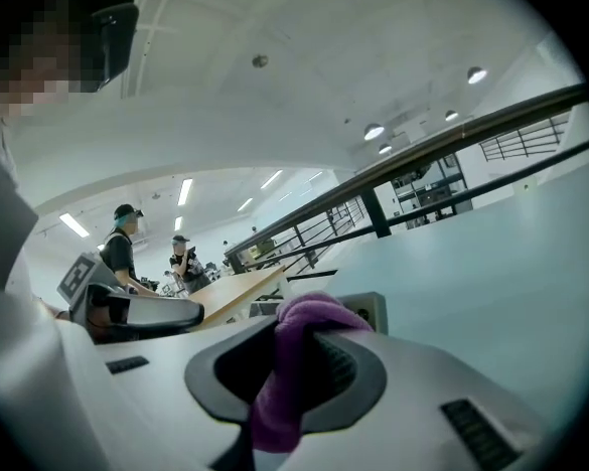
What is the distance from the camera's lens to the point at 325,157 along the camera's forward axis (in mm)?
3949

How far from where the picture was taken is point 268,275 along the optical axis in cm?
83.6

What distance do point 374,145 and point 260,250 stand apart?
18.056 ft

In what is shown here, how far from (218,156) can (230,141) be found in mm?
354

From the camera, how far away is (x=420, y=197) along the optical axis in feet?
17.454

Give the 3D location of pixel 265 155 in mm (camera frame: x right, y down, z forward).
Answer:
(-484, -1365, 2402)

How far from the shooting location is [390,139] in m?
4.450

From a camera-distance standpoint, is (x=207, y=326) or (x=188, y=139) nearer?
(x=207, y=326)

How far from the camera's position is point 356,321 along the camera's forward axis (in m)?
0.086

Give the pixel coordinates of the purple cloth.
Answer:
[285,384]

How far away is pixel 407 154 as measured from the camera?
455 millimetres

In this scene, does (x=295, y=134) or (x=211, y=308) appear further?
(x=295, y=134)

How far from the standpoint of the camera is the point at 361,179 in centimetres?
58.9

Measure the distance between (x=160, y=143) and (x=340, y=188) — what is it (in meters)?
2.061

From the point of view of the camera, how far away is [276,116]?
266.4cm

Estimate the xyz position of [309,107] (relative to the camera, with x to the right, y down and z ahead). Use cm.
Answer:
(35.5, -281.2, 279.1)

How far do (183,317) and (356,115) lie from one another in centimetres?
493.8

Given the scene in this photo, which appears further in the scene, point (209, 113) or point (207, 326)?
point (209, 113)
